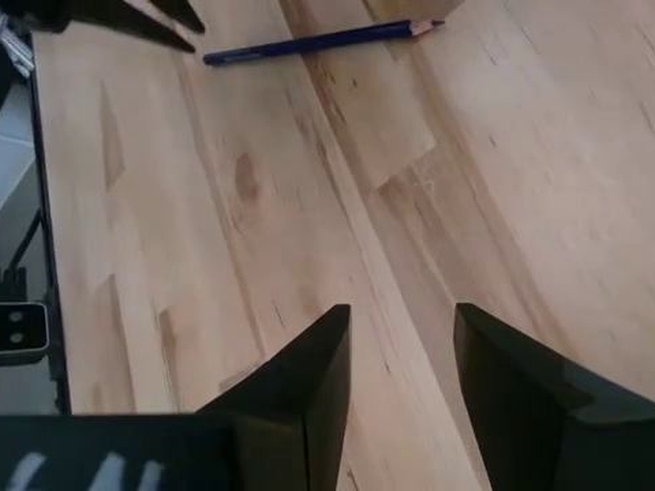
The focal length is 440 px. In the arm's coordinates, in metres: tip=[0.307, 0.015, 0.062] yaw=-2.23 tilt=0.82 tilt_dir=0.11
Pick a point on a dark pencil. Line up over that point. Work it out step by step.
Dark pencil: at (404, 27)
Spot straight below the gripper: (508, 325)
Offset right in the picture ≈ -0.038 m
Offset up in the picture ≈ 0.137 m
Picture right, in the arm's axes = (cos(yaw), sin(yaw)) = (cos(-2.23), sin(-2.23)) = (-0.612, -0.790)
Picture up, in the arm's axes = (-sin(yaw), cos(yaw)) = (0.790, -0.612)
Move = offset right * picture right + offset up * picture up = -0.038 * (-0.612, -0.790) + 0.137 * (0.790, -0.612) = (0.131, -0.054) m
Target = tip + move = (0.307, 0.015) + (0.131, -0.054) = (0.438, -0.039) m
Length of the move = sqrt(0.131^2 + (-0.054)^2) = 0.142 m
Already lined up (within 0.02 m)? 0.142 >= 0.02, so no
